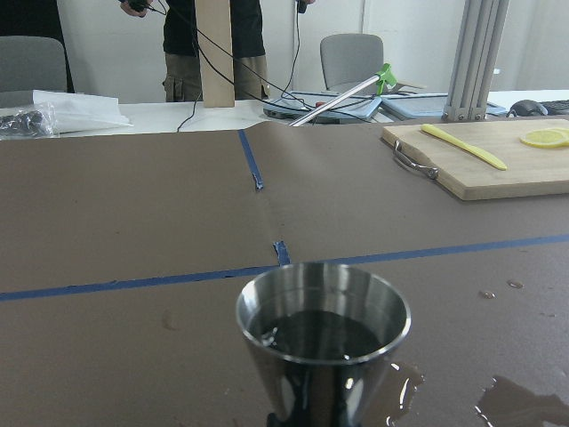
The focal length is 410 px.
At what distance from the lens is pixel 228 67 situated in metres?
1.185

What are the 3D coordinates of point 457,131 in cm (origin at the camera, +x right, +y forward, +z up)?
(25.9, 62.1, 12.7)

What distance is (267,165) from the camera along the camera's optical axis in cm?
54.2

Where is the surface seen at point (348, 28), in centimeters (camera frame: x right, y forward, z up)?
(36.7, 240.9, 108.9)

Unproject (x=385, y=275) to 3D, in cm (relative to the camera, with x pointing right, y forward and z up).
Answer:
(8.0, 33.1, -4.8)

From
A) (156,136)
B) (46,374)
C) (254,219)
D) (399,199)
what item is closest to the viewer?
(46,374)

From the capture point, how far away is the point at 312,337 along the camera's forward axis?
0.657ft

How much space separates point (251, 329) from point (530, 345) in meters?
0.192

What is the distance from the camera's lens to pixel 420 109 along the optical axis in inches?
43.73

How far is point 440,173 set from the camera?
490mm

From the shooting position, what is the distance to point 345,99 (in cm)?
110.4

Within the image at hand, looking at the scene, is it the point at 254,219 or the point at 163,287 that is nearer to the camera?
the point at 163,287

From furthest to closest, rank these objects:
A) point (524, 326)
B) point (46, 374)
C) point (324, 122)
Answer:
point (324, 122) → point (524, 326) → point (46, 374)

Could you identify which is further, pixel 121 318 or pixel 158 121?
pixel 158 121

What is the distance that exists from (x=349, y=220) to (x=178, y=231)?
16.7 cm

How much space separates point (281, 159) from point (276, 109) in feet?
1.976

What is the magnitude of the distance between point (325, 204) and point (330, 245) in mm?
83

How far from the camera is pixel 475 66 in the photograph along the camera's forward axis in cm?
67.7

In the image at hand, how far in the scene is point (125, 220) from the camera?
0.409m

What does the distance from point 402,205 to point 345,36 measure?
6.345 ft

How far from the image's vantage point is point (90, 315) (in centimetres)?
28.9
